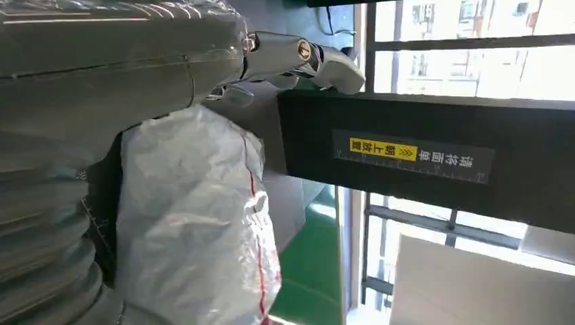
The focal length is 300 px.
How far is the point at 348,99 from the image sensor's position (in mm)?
342

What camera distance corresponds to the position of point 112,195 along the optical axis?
0.702ft

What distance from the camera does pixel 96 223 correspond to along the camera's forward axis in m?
0.208
